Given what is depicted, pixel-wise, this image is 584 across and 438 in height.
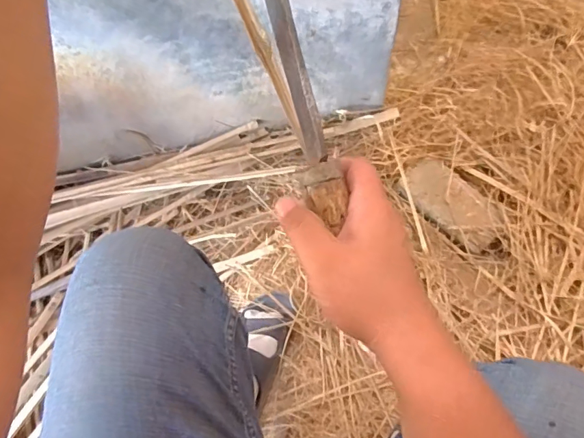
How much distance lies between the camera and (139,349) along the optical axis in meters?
0.399

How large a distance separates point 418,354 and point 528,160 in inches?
29.52

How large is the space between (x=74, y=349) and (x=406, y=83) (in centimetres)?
92.3

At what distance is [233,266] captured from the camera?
2.736 ft

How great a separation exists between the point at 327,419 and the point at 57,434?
45.7 cm

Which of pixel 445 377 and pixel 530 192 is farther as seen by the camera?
pixel 530 192

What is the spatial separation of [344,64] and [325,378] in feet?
1.860

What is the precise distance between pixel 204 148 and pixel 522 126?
65.0 centimetres

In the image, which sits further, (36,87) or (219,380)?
(219,380)

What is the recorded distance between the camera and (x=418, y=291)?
27.9 cm

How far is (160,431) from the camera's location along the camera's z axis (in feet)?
1.276

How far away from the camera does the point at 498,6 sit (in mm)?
1118

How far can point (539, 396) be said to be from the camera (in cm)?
34.4

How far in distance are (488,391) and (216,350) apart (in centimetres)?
25.6

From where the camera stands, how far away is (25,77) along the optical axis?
0.157 metres

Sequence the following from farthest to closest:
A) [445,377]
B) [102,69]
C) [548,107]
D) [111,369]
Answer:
[548,107] → [102,69] → [111,369] → [445,377]

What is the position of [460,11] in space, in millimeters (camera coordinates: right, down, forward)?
(428, -527, 1157)

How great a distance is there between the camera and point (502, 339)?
29.36 inches

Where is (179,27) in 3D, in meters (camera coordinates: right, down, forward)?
(-0.183, -0.312, 0.743)

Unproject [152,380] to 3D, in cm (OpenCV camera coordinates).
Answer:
(-12.1, 14.0, 39.6)

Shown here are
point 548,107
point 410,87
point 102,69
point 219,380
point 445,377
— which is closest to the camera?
point 445,377

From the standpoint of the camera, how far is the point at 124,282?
413 mm

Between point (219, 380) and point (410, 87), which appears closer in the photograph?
point (219, 380)
